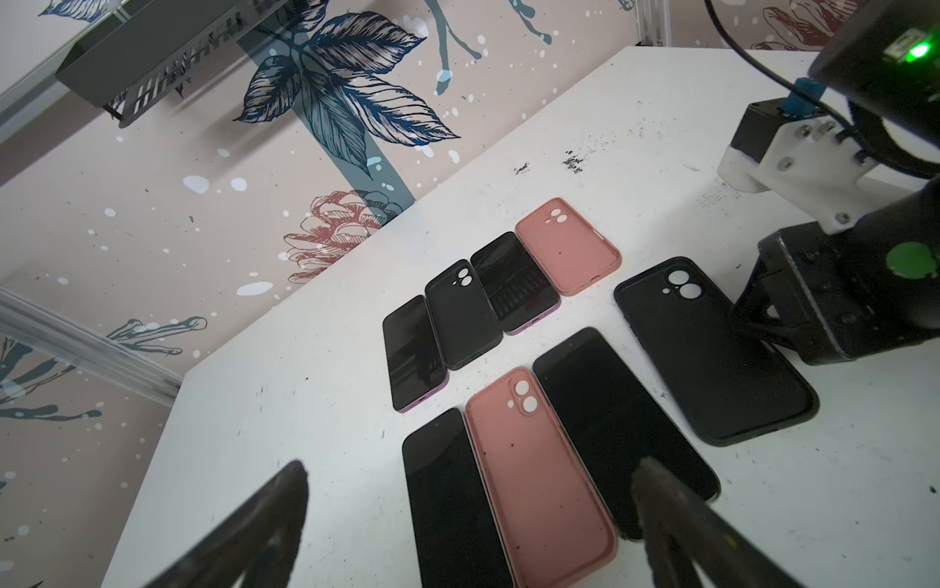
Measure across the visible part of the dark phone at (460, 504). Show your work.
Actual span: about 7.0 cm
Opposite edges: (411, 519), (487, 496)
Span in the image = sqrt((487 - 411)^2 + (519 - 496)^2) = 79 px
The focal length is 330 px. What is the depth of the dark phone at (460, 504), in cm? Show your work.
Depth = focal length * actual span / span in the image = 330 * 7.0 / 79 = 29.2 cm
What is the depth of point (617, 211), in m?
0.402
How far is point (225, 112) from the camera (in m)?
0.529
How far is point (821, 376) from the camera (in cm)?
22.3
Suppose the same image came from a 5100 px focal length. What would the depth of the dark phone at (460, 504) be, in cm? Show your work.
Depth = focal length * actual span / span in the image = 5100 * 7.0 / 79 = 451.9 cm
